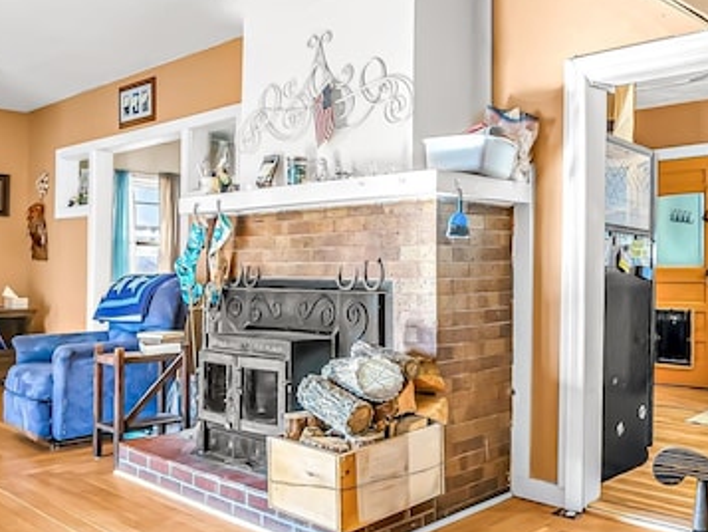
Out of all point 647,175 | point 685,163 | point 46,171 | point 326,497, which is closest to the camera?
point 326,497

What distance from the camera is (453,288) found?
9.67 ft

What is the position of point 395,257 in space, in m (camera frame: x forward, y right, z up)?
(3.05, 0.18, 0.04)

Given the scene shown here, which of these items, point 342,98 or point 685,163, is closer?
point 342,98

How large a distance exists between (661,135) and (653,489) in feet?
12.6

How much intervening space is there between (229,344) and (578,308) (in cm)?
164

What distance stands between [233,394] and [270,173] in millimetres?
1132

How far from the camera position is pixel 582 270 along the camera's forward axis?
9.78 ft

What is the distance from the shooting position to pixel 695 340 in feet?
18.9

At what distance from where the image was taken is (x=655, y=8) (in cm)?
275

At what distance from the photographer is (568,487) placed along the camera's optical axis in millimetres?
2973

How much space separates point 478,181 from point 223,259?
1658mm

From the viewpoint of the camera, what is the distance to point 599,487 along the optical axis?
10.2ft

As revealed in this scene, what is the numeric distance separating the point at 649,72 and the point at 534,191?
0.71 m

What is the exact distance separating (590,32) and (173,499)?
2.81 m

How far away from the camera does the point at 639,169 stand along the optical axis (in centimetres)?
378

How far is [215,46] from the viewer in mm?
5120

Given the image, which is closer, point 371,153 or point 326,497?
point 326,497

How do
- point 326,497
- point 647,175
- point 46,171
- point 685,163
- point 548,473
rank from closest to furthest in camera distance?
point 326,497 < point 548,473 < point 647,175 < point 685,163 < point 46,171

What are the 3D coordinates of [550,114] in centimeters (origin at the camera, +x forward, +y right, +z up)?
(312, 89, 69)

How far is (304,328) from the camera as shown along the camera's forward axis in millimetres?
3447

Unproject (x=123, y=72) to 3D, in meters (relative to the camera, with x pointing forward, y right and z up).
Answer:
(5.94, -1.78, 1.52)

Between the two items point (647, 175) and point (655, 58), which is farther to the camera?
point (647, 175)
